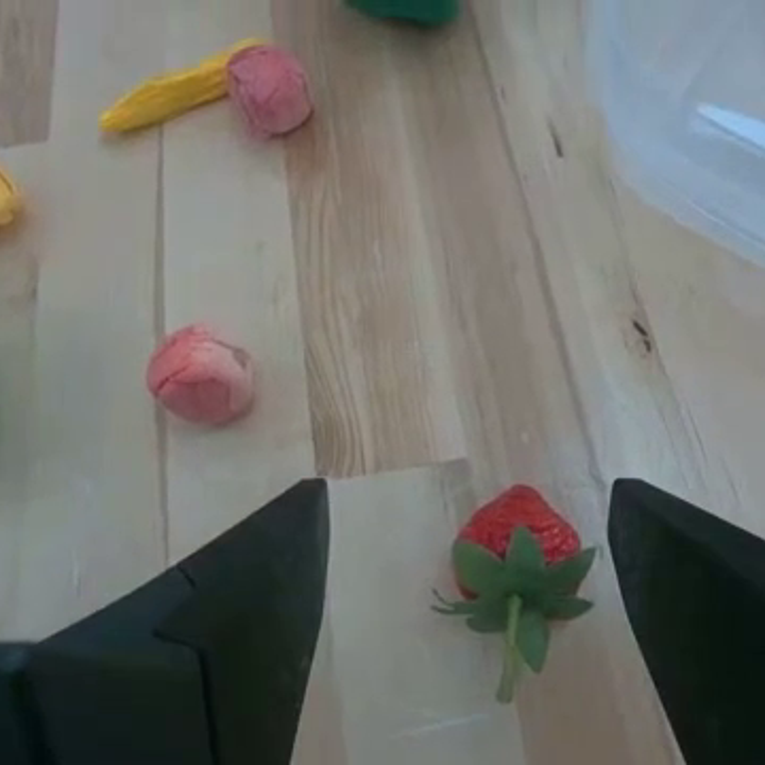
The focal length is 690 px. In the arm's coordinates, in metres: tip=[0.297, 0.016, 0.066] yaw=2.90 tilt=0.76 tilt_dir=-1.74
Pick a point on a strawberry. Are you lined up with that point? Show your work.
Strawberry: at (519, 555)
Spot straight below the gripper: (470, 561)
Error right in the picture ≈ 0.011 m
Error up in the picture ≈ 0.001 m
Picture right, in the arm's axes = (cos(yaw), sin(yaw)) = (cos(2.90), sin(2.90)) = (-0.971, 0.239)
Picture up, in the arm's axes = (-sin(yaw), cos(yaw)) = (-0.239, -0.971)
Move = error right × picture right + error up × picture up = 0.011 × (-0.971, 0.239) + 0.001 × (-0.239, -0.971) = (-0.011, 0.002) m
Goal = tip + move = (0.297, 0.016) + (-0.011, 0.002) = (0.286, 0.018) m
Distance to move = √((-0.011)² + 0.002²) = 0.011 m
Lined up (within 0.02 m)? 0.011 < 0.02, so yes
